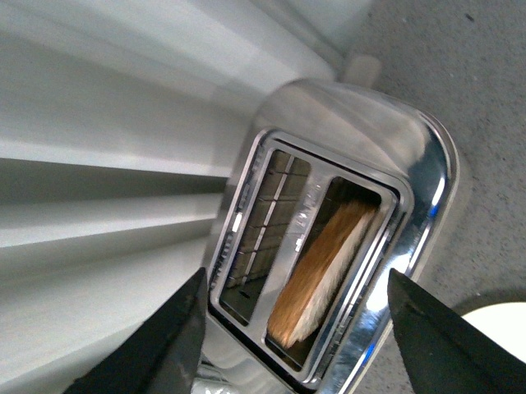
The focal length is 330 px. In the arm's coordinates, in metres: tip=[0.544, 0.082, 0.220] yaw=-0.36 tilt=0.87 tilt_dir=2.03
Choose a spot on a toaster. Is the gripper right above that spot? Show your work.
Toaster: at (327, 144)
Spot straight below the gripper: (420, 242)
Offset right in the image ≈ -0.067 m
Offset up in the image ≈ 0.070 m
Image right, in the arm's axes = (cos(yaw), sin(yaw)) = (cos(-0.36), sin(-0.36)) = (0.936, -0.352)
Image up, in the arm's axes = (-sin(yaw), cos(yaw)) = (0.352, 0.936)
Move = offset right × image right + offset up × image up = -0.067 × (0.936, -0.352) + 0.070 × (0.352, 0.936) = (-0.038, 0.089) m
New position = tip + move = (0.544, 0.082) + (-0.038, 0.089) = (0.506, 0.171) m
Distance to move = √((-0.038)² + 0.089²) = 0.097 m
Lined up (within 0.02 m)? 0.097 ≥ 0.02, so no
